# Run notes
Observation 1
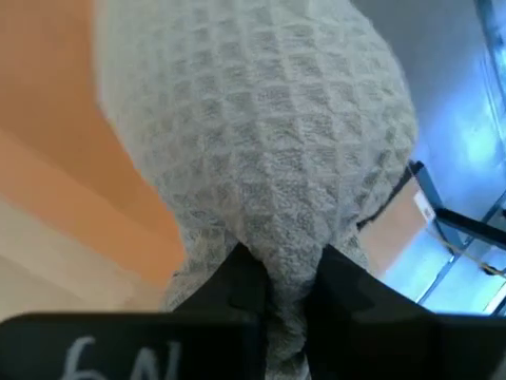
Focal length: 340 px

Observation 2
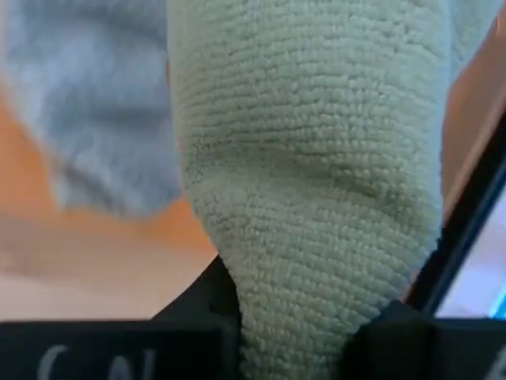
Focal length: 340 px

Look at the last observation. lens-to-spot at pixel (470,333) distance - 37 mm
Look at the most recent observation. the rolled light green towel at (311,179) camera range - 64 mm
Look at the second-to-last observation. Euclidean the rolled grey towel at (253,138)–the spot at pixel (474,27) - 1956 mm
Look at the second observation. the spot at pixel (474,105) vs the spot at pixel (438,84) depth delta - 189 mm
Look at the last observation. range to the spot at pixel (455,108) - 253 mm
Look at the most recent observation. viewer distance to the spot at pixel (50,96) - 133 mm
